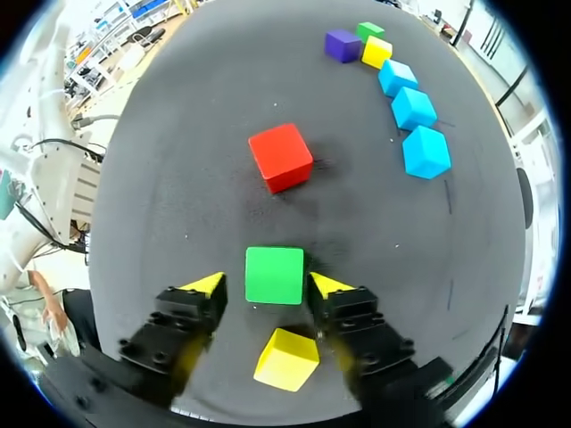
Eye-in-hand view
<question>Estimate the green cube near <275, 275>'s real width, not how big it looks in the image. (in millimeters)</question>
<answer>~30 mm</answer>
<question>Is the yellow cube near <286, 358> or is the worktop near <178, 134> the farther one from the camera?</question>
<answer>The worktop</answer>
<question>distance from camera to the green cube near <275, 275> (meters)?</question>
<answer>~0.090 m</answer>
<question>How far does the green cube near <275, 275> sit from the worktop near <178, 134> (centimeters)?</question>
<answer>~14.9 cm</answer>
